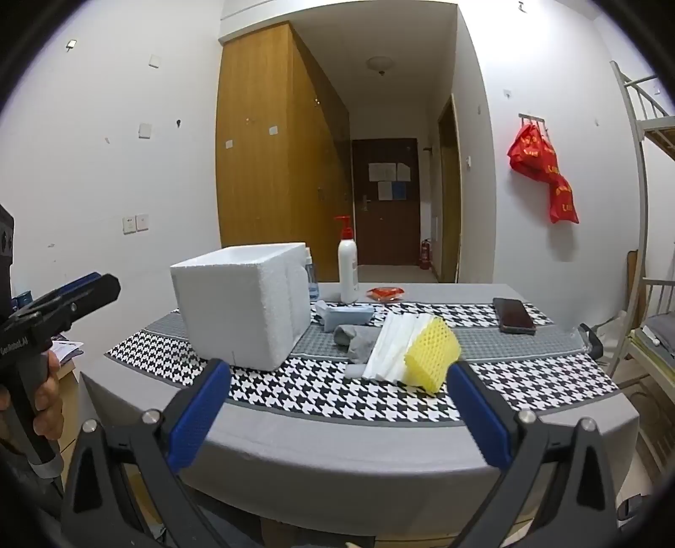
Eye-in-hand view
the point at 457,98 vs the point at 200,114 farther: The point at 457,98.
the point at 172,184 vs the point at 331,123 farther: The point at 331,123.
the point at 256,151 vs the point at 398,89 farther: The point at 398,89.
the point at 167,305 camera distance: 1.28 meters.
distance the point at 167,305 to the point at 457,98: 2.68 meters.
